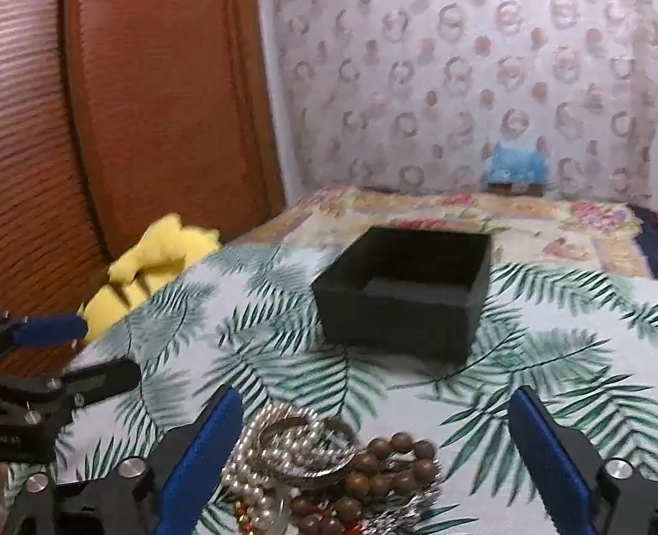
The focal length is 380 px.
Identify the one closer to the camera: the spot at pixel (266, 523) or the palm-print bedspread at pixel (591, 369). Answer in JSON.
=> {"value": "spot at pixel (266, 523)"}
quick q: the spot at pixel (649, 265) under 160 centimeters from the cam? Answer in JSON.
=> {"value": true}
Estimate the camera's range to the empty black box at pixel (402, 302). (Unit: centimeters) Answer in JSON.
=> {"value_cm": 26.4}
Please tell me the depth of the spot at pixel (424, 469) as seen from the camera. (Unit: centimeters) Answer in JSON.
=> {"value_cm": 17.2}
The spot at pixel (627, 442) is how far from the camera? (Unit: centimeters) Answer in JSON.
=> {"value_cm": 16.2}
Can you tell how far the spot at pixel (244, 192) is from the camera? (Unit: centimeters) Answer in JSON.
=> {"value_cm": 145.6}
